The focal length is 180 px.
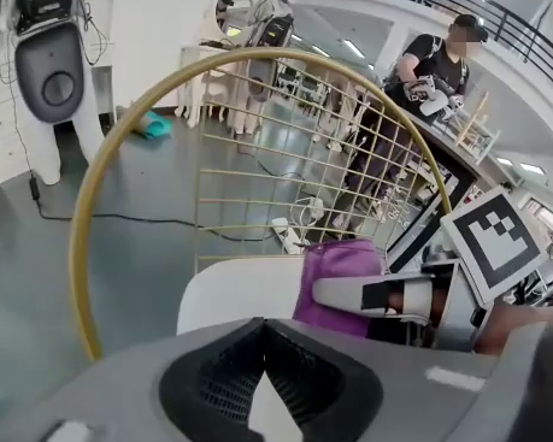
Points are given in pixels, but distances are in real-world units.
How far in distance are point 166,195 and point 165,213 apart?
137 millimetres

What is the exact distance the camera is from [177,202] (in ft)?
2.803

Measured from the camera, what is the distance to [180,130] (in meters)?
1.437

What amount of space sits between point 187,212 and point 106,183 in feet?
1.717

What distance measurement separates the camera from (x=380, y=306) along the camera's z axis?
120 mm

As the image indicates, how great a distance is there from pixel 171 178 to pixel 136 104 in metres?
1.017

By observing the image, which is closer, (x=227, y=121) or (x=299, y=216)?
(x=299, y=216)

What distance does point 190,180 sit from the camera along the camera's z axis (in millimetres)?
1013

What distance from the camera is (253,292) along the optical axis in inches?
9.11

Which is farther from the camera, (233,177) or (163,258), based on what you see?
(233,177)

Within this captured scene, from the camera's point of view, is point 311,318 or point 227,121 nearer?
point 311,318

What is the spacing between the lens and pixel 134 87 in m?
1.181

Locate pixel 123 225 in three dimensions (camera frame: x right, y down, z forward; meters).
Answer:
(-0.672, 0.014, 0.646)

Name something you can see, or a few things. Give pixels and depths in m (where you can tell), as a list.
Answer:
- desk (456, 148)
- cloth (336, 265): 0.177 m
- seat (235, 294): 0.216 m

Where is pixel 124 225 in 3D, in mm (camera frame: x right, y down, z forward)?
(-667, 14, 649)

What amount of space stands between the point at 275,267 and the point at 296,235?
2.343 ft

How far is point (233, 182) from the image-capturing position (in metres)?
1.145

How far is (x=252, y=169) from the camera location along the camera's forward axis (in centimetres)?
134.3
